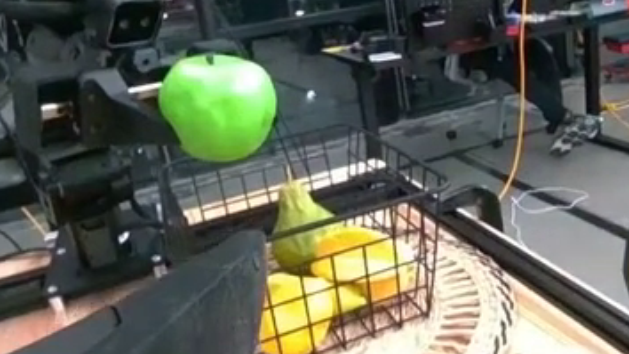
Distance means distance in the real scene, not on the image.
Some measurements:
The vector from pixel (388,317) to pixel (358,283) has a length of 4.2 cm.
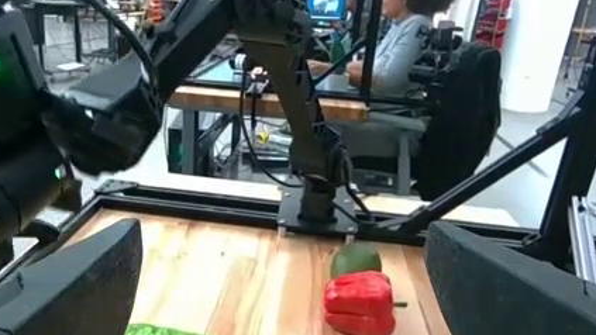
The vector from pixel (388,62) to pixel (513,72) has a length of 332.3 cm.
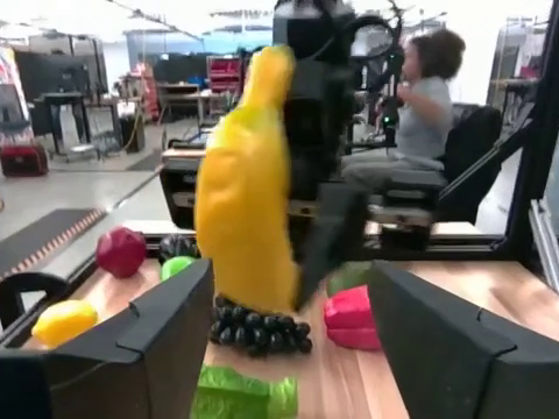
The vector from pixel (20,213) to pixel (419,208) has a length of 402.8 cm.
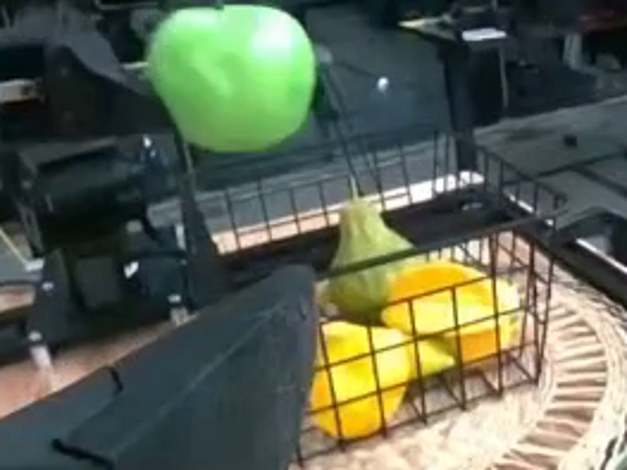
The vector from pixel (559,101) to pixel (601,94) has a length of 21.6 cm.
